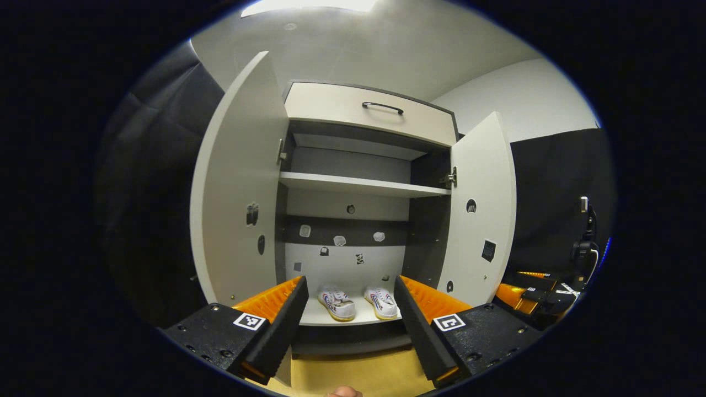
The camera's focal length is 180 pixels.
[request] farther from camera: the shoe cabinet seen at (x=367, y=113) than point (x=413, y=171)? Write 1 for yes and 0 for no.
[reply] 0
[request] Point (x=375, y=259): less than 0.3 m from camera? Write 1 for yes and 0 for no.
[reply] 0
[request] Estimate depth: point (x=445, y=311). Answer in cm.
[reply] 7.6 cm
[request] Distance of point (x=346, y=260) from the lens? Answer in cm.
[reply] 65.4 cm
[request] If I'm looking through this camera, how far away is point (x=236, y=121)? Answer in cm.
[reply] 14.2 cm
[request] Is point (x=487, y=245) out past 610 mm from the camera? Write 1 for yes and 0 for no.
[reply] 0
